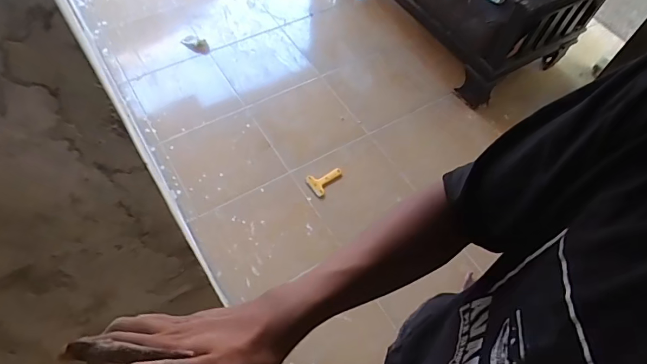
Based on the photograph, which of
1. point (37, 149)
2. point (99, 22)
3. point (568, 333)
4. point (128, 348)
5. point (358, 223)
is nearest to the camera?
point (568, 333)

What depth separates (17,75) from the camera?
311 mm

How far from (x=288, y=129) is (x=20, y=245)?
132.1 cm

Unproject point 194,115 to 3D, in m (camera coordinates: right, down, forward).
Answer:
(-0.549, -0.285, 1.802)

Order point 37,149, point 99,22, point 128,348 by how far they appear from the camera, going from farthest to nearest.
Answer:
point 99,22 → point 37,149 → point 128,348

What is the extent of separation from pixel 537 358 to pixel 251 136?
1537mm

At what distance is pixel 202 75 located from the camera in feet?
6.136

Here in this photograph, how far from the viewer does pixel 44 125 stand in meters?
0.356

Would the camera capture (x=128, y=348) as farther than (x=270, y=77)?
No

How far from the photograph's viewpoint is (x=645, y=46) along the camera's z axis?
5.563ft

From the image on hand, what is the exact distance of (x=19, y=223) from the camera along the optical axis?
42.5 centimetres

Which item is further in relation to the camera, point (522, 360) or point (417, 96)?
point (417, 96)

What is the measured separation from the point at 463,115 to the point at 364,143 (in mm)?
498

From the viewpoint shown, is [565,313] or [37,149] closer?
[565,313]

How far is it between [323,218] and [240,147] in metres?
0.447

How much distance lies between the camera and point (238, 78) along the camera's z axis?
1.913 m

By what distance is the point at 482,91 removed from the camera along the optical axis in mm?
1935

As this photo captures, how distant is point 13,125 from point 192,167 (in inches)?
51.76

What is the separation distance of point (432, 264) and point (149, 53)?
6.120 ft

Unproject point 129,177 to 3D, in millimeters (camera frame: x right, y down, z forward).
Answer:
(-212, -4, 463)

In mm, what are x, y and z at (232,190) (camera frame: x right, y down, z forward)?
(-348, 34, 1611)

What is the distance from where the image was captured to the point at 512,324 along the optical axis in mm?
317

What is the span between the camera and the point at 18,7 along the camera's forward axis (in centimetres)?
27.6
